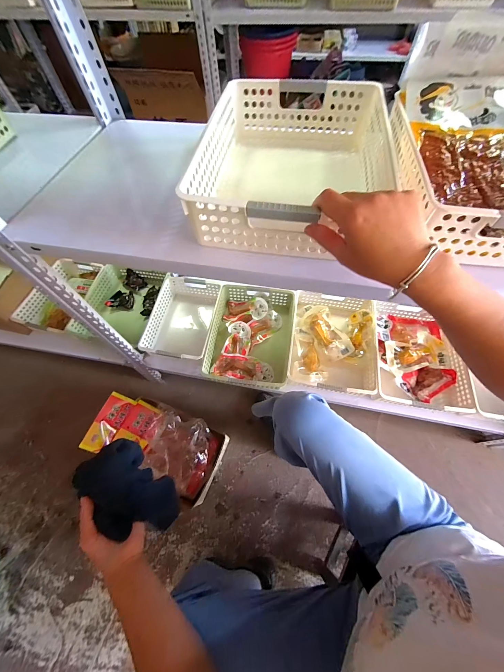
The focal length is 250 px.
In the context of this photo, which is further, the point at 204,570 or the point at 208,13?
the point at 208,13

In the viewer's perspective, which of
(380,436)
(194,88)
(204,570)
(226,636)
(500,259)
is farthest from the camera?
(194,88)

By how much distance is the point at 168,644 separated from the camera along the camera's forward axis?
0.32 meters

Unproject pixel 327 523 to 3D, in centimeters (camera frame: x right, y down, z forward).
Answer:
(23.5, 58.1, 78.1)

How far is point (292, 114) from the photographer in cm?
47.0

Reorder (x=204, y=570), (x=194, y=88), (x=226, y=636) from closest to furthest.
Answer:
(x=226, y=636) < (x=204, y=570) < (x=194, y=88)

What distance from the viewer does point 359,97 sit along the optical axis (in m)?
0.43

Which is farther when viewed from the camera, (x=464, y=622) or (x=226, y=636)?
(x=226, y=636)

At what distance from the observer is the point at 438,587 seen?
23.7cm

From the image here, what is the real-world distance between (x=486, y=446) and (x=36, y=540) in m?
1.50

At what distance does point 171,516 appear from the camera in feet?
1.55

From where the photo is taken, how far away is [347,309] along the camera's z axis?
911 mm

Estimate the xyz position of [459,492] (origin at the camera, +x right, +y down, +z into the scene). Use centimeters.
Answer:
(68.3, 51.6, 83.2)

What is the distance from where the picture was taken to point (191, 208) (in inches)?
12.11

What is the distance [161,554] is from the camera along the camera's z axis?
0.75m

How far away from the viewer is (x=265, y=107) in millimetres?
468

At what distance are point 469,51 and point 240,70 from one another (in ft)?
5.63

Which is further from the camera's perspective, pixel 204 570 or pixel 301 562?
pixel 301 562

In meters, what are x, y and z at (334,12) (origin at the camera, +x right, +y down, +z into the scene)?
(0.323, -1.269, 1.001)

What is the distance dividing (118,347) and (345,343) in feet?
2.25

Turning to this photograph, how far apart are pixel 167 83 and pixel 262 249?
151.3cm

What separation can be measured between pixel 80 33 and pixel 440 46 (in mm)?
605

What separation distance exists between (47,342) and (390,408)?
48.76 inches
